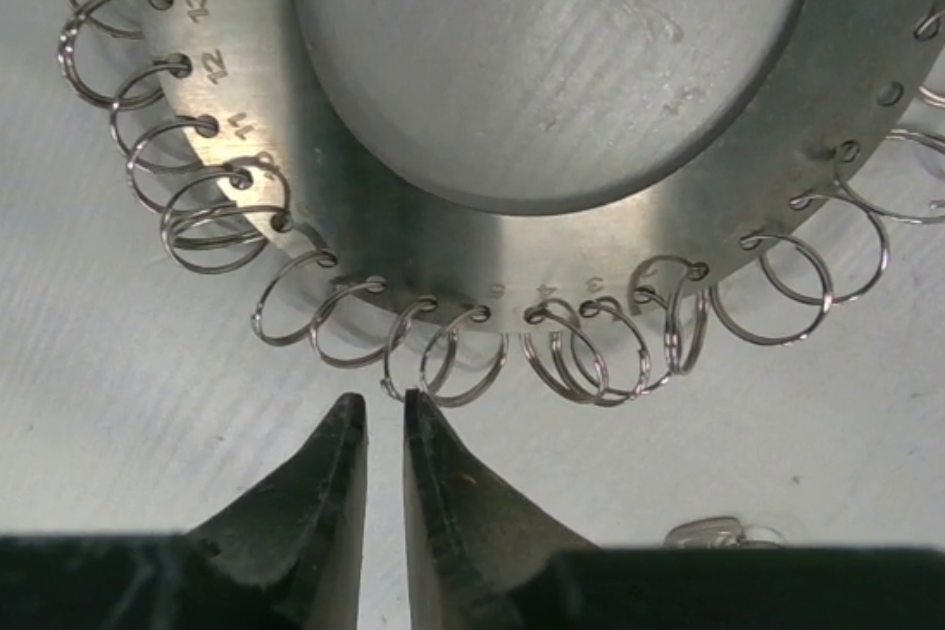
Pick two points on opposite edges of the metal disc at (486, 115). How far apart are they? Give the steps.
Actual size ≈ 13.1 cm
Edges: (185, 115), (899, 115)
Size in pixels = 899 - 185 = 714 px
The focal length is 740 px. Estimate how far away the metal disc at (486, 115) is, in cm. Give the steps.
Depth = focal length · actual size / size in pixels = 740 · 13.1 / 714 = 13.6 cm
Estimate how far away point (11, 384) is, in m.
0.176
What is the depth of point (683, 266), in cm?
15.0
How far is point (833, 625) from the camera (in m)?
0.029
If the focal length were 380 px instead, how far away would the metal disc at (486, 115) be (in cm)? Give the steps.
Depth = focal length · actual size / size in pixels = 380 · 13.1 / 714 = 7.0 cm
